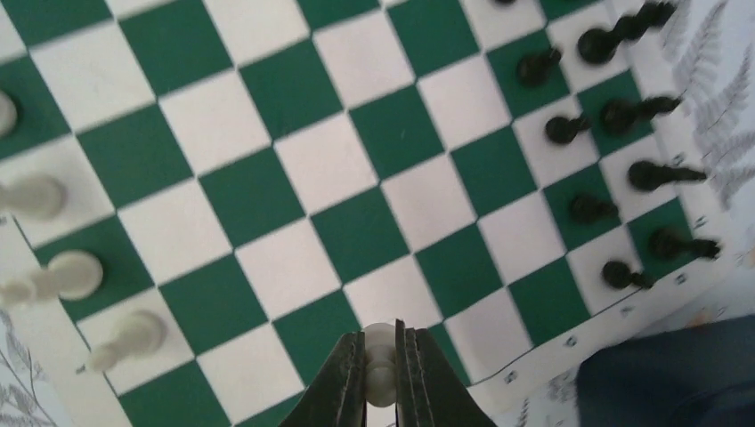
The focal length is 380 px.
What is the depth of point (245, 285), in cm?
17.5
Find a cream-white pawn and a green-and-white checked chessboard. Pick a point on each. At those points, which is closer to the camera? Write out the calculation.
Cream-white pawn: at (137, 340), depth ≈ 15.8 cm
Green-and-white checked chessboard: at (318, 180), depth ≈ 17.8 cm
Compare the depths: 15.8 < 17.8
Closer: cream-white pawn
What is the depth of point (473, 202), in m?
0.189
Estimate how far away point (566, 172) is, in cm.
19.7
